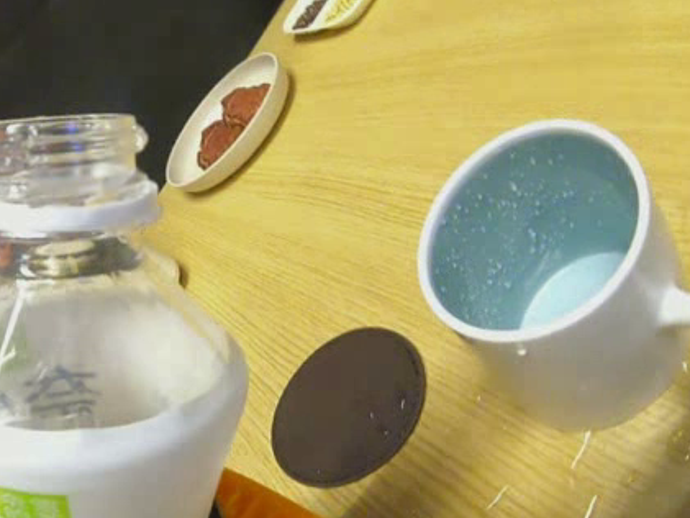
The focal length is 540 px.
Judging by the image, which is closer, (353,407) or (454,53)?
(353,407)

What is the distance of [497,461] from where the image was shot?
206mm

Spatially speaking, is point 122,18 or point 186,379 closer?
point 186,379

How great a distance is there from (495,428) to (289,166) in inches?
12.13

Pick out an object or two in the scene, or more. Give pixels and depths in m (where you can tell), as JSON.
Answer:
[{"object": "white cup", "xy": [562, 277]}, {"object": "round dark brown coaster", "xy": [348, 407], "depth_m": 0.261}, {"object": "small round dish", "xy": [228, 120], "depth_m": 0.566}]

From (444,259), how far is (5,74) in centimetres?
64.3

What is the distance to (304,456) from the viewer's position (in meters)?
0.26

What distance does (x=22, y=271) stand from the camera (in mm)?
75

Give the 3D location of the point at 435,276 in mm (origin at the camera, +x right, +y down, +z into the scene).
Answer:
(27, 6, 158)

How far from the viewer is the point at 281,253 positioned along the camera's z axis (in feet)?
1.25

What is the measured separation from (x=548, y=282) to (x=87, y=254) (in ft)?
0.61

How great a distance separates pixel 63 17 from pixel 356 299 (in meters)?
0.59

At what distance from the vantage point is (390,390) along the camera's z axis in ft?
0.83

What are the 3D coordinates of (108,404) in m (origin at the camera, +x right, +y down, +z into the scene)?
(-0.034, 0.026, 0.074)

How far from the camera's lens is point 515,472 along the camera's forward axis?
198 mm

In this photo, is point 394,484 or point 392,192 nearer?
point 394,484

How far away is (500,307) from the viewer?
0.20 m

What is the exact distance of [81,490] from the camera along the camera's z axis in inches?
2.74
